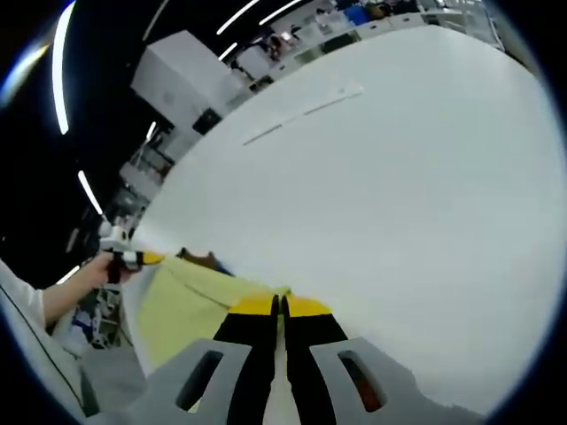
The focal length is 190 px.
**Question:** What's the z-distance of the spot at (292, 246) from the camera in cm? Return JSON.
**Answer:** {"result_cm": 16.3}

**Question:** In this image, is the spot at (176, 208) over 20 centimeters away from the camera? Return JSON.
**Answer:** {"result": true}

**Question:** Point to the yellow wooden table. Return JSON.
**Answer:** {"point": null}

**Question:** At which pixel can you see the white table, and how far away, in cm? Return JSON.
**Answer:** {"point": [399, 194], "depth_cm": 12.2}

